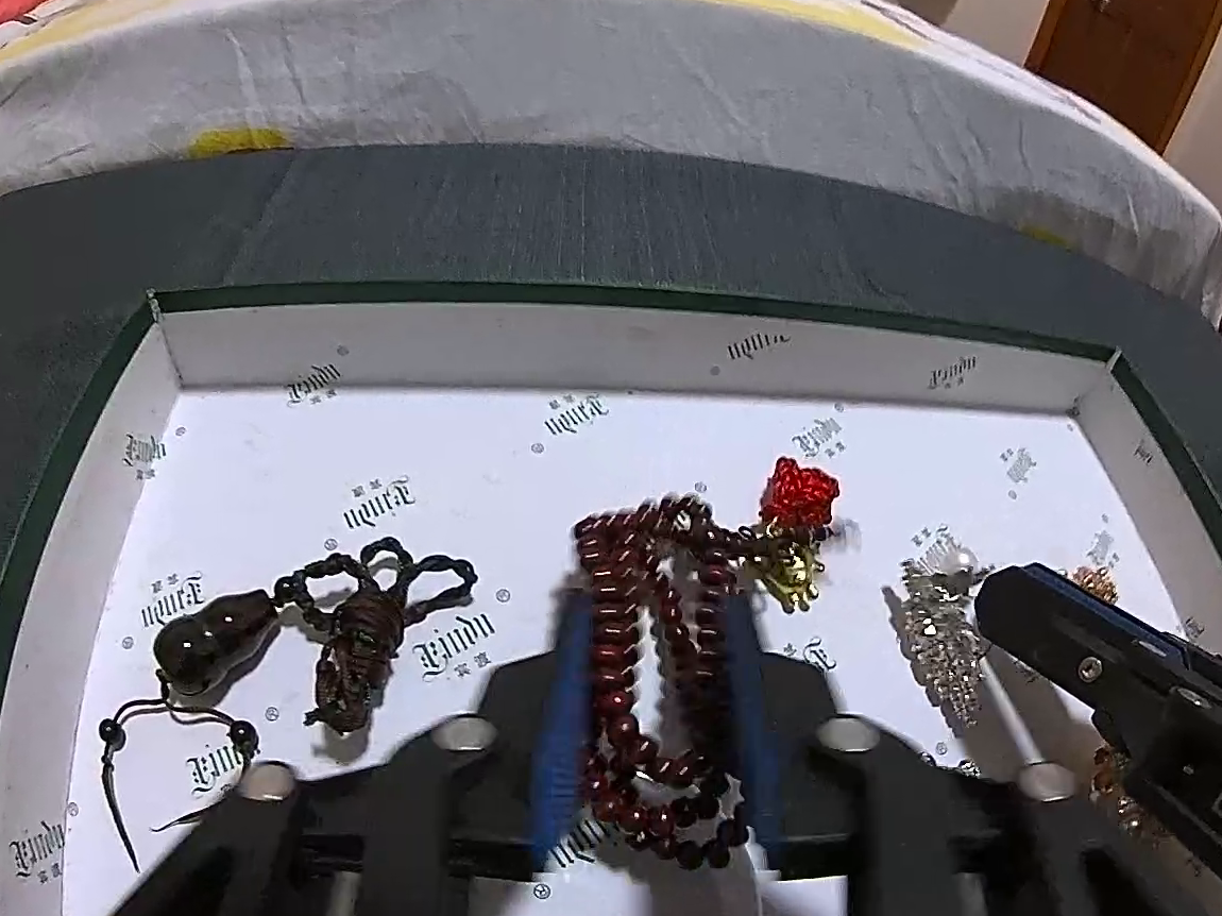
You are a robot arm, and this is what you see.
Is the red beaded knot at (802, 490) a place that the dark gourd pendant at (214, 642) reaches by moving closer to the camera or farther from the camera? -> farther
The small gold charm at (792, 575) doesn't move. Which way, right or left, does the dark gourd pendant at (214, 642) need to travel in the image to reach it? -> right
Judging by the image, which way, down or up, should the red beaded knot at (802, 490) go to reach the dark gourd pendant at (214, 642)? -> down
Can you tell me if the shallow white box at (253, 444) is right or left of the red beaded knot at (802, 490) in this shot? -> left
To bring the shallow white box at (253, 444) over to the dark gourd pendant at (214, 642), does the robot need to move it down or up in the image? -> down
width of the red beaded knot at (802, 490) less than 7 millimetres? -> no
